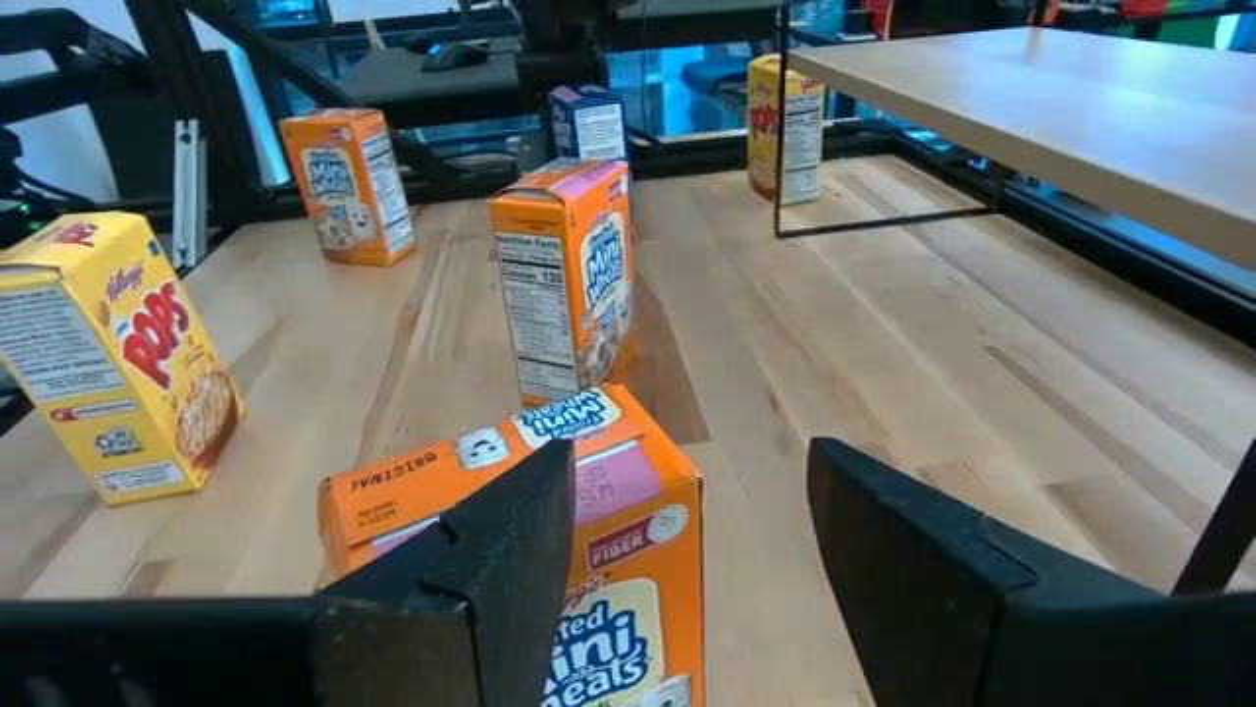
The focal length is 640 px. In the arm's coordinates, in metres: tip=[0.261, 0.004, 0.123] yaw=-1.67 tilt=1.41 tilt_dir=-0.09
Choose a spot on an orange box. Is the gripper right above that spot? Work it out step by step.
Orange box: at (634, 541)
Where the gripper would land: below the picture
Gap right in the picture ≈ -0.014 m
Gap up in the picture ≈ 0.009 m
Picture right, in the arm's axes = (cos(yaw), sin(yaw)) = (cos(-1.67), sin(-1.67)) = (-0.099, -0.995)
Picture up, in the arm's axes = (-sin(yaw), cos(yaw)) = (0.995, -0.099)
Move = gap right · picture right + gap up · picture up = -0.014 · (-0.099, -0.995) + 0.009 · (0.995, -0.099) = (0.010, 0.013) m
New position = tip + move = (0.261, 0.004) + (0.010, 0.013) = (0.271, 0.017) m
Distance to move = √(0.010² + 0.013²) = 0.016 m
Lined up (within 0.02 m)? 0.016 < 0.02, so yes
